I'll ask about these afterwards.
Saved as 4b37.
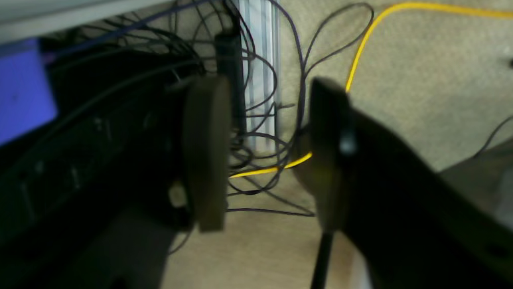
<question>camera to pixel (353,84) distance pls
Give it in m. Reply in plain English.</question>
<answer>It's roughly 0.677 meters from the lens.</answer>
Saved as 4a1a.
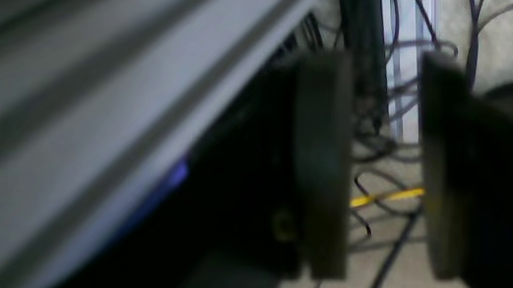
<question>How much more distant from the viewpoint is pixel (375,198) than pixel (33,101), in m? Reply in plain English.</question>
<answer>About 0.694 meters further away.</answer>
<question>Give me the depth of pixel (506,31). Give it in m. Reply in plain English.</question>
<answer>The camera is 0.608 meters from pixel (506,31).</answer>
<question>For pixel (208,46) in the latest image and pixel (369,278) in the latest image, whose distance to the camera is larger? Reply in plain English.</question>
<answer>pixel (369,278) in the latest image</answer>
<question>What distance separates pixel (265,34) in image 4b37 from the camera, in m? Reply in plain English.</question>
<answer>Around 0.659 meters.</answer>
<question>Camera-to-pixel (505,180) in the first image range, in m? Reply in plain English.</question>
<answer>Looks like 0.576 meters.</answer>
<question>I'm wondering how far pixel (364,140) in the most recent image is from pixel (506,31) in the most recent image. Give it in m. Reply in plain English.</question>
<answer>It's about 0.256 meters.</answer>
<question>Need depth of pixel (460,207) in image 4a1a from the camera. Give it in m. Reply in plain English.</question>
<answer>Depth: 0.088 meters.</answer>
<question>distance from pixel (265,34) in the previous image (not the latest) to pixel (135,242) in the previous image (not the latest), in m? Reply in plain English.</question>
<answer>I'd say 0.625 meters.</answer>
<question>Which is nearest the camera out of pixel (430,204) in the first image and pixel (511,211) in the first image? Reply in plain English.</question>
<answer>That's pixel (430,204) in the first image.</answer>
